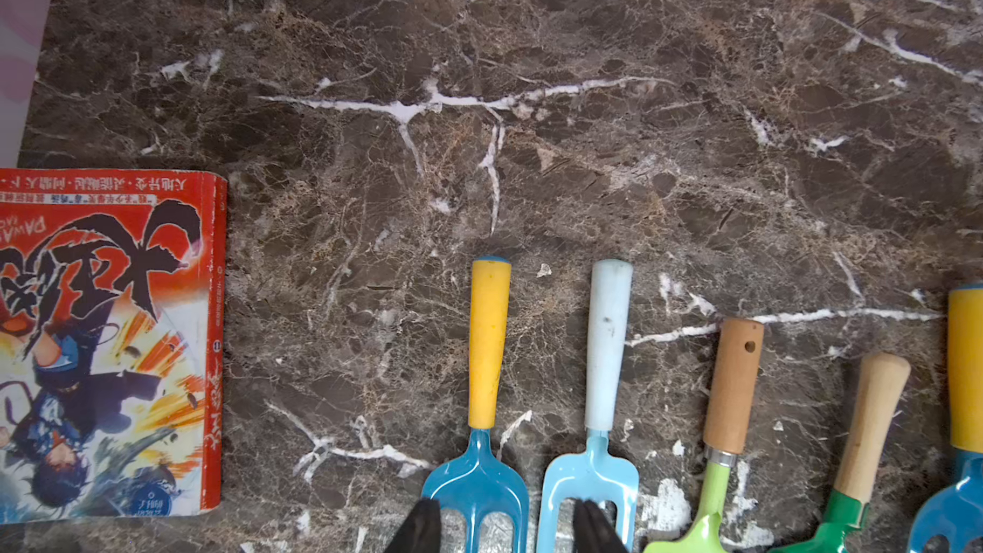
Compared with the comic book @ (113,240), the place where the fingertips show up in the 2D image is lower.
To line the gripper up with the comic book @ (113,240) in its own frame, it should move 24.8 cm left and 2.4 cm up.
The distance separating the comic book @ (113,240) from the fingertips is 29.8 cm.
